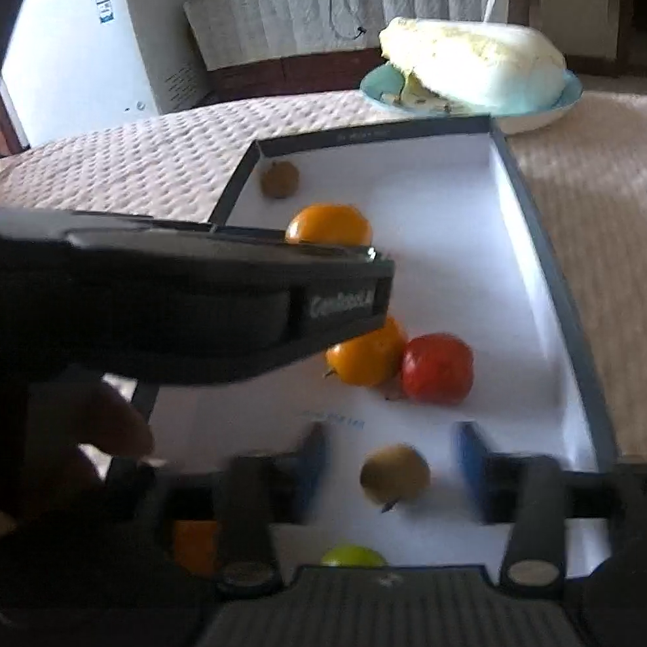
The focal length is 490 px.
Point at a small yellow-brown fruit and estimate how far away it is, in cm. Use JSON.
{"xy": [395, 473], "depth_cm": 16.4}
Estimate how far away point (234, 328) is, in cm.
7.5
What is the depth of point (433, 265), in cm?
27.0
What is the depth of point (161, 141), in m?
0.465
